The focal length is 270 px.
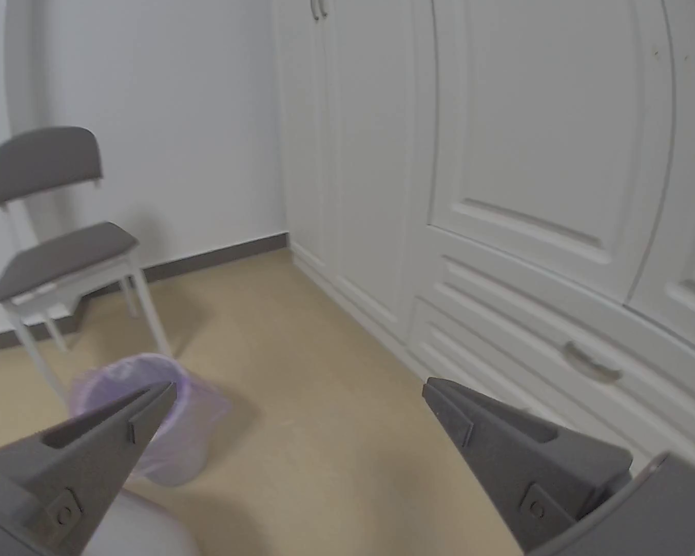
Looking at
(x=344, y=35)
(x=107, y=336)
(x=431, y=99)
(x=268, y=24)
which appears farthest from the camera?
(x=268, y=24)

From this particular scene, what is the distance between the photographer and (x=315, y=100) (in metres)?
0.750

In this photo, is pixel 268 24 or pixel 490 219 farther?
pixel 268 24

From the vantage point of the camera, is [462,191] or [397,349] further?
[397,349]

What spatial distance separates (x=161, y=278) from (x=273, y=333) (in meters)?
0.741

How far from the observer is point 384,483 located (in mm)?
508

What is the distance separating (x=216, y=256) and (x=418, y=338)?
108.0 centimetres

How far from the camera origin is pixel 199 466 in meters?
0.465

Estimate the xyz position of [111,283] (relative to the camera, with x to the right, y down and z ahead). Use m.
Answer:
(-1.130, 0.052, 0.979)

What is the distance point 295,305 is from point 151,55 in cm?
125.4

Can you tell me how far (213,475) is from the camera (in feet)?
1.546

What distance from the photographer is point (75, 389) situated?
0.345 m

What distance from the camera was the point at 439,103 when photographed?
1.464ft

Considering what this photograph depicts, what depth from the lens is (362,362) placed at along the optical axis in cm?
81.9

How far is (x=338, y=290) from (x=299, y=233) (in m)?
0.330

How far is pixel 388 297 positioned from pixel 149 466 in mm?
690

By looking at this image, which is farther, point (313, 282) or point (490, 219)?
point (313, 282)

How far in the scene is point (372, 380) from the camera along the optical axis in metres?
0.762

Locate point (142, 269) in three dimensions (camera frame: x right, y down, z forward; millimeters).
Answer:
(-994, -23, 1065)

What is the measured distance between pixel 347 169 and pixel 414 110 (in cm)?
29.1

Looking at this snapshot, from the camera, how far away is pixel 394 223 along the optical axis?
2.166ft

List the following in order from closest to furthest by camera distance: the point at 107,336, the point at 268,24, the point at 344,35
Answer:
1. the point at 344,35
2. the point at 107,336
3. the point at 268,24

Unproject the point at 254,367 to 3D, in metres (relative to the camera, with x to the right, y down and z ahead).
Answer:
(-0.275, 0.278, 0.764)
